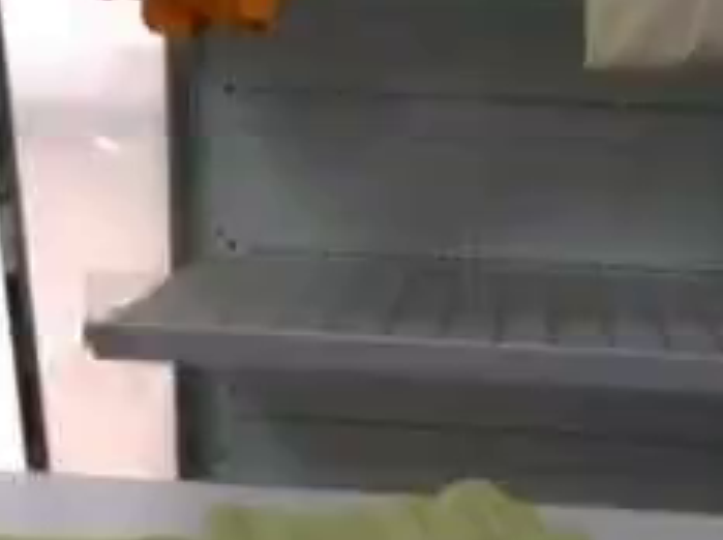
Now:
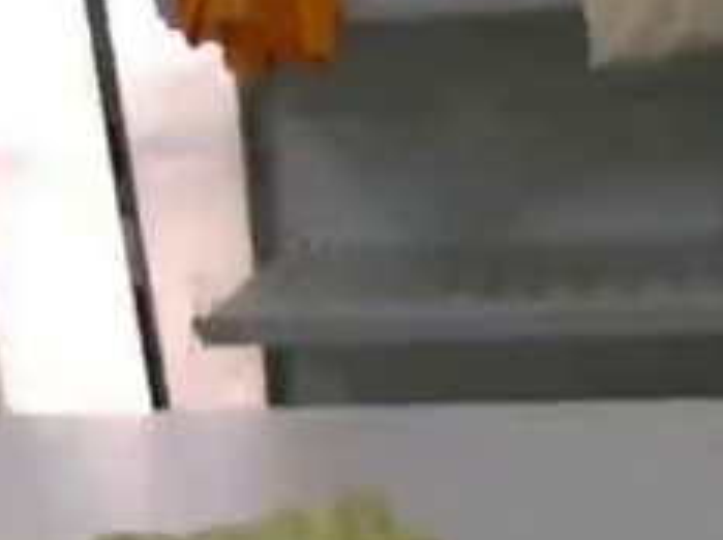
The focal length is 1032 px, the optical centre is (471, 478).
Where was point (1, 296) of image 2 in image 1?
out of view
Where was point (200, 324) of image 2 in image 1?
[95, 330]
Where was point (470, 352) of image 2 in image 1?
[413, 383]
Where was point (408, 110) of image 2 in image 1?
[362, 101]
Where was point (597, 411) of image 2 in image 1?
[596, 529]
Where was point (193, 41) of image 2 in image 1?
out of view
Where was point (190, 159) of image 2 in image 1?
[109, 135]
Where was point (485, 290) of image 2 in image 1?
[438, 319]
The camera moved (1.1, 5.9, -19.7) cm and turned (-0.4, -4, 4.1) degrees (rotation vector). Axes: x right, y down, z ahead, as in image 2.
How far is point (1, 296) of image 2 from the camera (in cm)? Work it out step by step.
Same point in image 1: out of view, so can't triangulate
Estimated depth: about 196.2 cm
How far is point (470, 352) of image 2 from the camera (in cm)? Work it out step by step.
Same point in image 1: (413, 383)
Lens distortion: small
Without the rotation = (413, 383) rotated by (0.4, 4, -4.1) degrees = (478, 378)
Shift in y = 378 - 352 = 26 px
Pixels from centre = 378 - 478 = -100 px
Depth = (focal length * move down - pixels from centre * move ahead) / shift = (1032 * 5.9 - (-100) * (-19.7)) / 26 = (6088.8 - 1970) / 26 = 4118.8 / 26 = 158.4 cm
